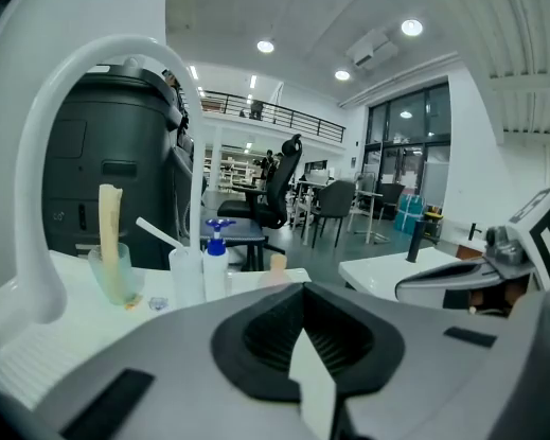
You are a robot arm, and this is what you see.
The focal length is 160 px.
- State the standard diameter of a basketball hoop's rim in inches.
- 18 inches
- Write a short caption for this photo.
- Gripper's view of a bright, open workspace
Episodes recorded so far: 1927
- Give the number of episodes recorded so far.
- 1927 episodes
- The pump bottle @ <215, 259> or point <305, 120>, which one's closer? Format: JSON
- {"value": "pump bottle @ <215, 259>"}
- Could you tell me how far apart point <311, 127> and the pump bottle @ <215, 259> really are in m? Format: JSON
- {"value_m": 6.33}
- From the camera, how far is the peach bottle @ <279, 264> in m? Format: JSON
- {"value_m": 0.28}
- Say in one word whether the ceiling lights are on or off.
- On
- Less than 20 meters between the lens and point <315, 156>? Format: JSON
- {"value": true}
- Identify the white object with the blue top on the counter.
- It is a pump bottle.
